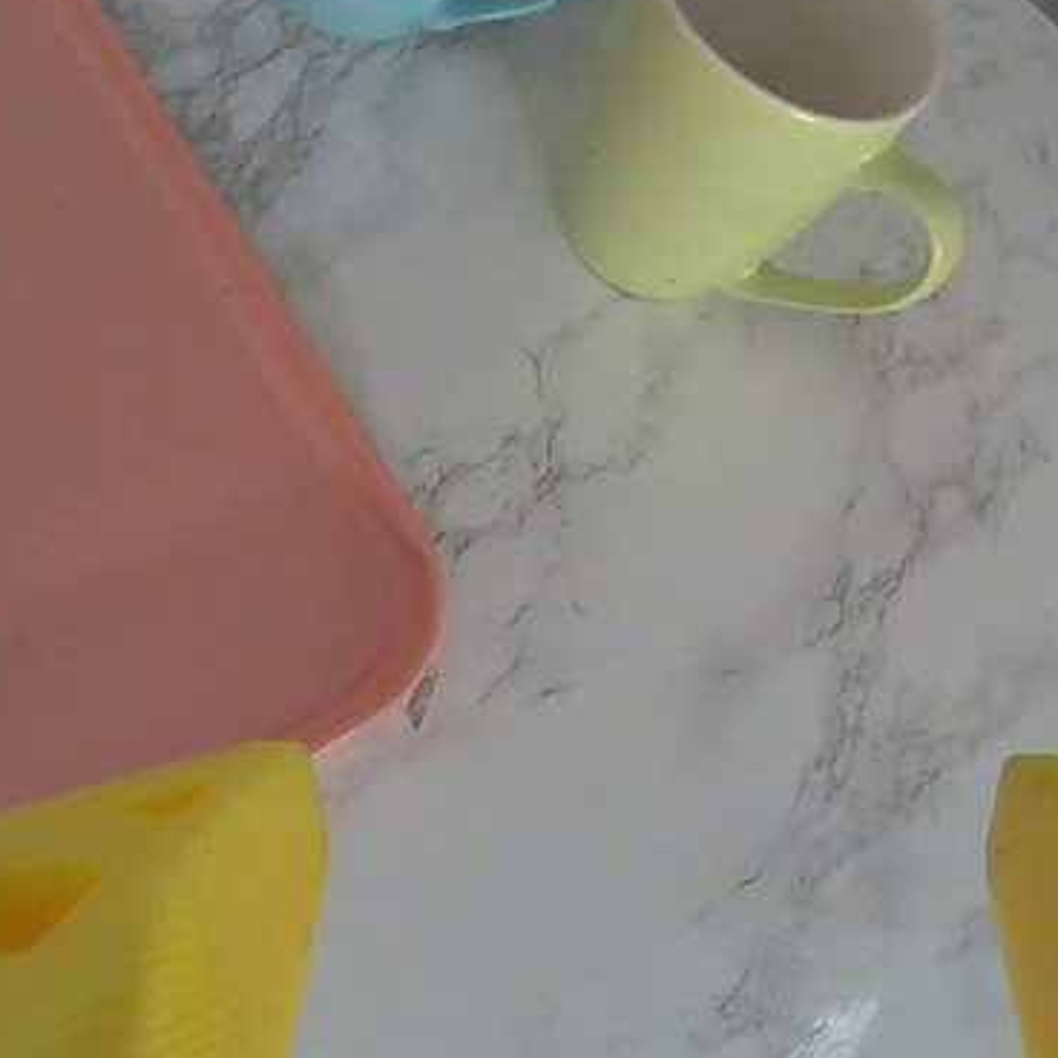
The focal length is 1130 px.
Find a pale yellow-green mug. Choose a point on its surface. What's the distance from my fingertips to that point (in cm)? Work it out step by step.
Where the fingertips would meet: at (660, 809), depth ≈ 9.5 cm
Pale yellow-green mug: at (751, 133), depth ≈ 26.8 cm
Ahead = object depth − fingertip depth = 26.8 − 9.5 = 17.3 cm
Right of the fingertips ≈ 2.4 cm
Down from the fingertips ≈ -10.7 cm
Straight-line distance = √(ahead² + right² + down²) = √(17.3² + 2.4² + (-10.7)²) = 20.5 cm
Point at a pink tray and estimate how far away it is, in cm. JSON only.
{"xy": [73, 527], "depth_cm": 25.7}
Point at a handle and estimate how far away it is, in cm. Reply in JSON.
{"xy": [892, 173], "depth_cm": 28.4}
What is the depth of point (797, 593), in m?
0.329
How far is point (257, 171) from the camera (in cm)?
31.6
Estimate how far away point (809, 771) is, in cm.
30.8
